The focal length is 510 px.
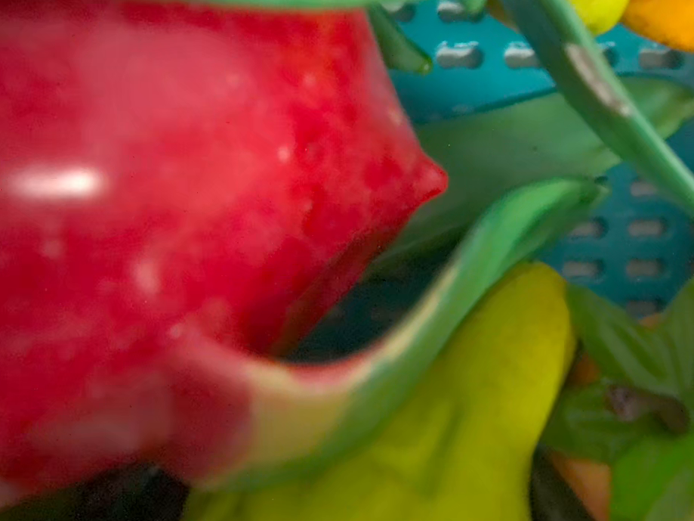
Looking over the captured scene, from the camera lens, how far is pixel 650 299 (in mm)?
120

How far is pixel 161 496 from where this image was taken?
76 mm

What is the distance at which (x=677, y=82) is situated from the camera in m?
0.103

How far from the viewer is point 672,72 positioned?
0.105 m

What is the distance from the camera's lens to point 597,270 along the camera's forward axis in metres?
0.118

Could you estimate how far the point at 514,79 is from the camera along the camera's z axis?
0.104 m
